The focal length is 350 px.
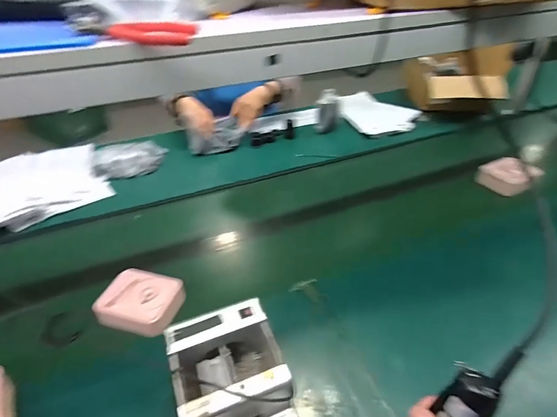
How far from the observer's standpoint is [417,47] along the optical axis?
45.7cm

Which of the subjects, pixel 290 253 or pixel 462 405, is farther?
pixel 290 253

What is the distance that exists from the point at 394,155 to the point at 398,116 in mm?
152

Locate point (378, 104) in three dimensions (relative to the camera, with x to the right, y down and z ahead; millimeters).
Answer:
(383, -398, 1328)

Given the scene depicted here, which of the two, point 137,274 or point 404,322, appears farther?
point 404,322

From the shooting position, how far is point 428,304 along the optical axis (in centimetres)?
70.8

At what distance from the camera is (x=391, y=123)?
1212 mm

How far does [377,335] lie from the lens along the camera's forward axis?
2.506ft

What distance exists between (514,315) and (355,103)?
0.97m

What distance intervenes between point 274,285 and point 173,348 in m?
0.50

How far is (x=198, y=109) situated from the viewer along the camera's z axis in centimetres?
108.2

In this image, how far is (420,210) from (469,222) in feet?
0.38

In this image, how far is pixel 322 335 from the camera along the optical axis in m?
0.60

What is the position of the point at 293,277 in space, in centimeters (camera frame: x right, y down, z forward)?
(4.0, 17.9, 90.4)

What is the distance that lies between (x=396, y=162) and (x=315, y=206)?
55.8cm

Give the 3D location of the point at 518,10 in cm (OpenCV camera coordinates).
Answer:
(34.9, -28.9, 50.6)

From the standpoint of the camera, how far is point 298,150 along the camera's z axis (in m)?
1.11

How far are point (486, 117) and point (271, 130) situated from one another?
0.76 metres

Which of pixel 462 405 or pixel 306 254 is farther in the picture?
pixel 306 254

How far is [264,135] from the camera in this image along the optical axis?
1.15m

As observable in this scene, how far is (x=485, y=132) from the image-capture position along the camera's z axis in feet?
4.07

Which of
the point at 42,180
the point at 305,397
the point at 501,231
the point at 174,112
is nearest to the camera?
the point at 305,397

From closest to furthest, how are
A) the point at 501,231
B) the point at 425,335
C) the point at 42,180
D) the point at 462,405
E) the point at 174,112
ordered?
the point at 462,405 → the point at 501,231 → the point at 425,335 → the point at 42,180 → the point at 174,112
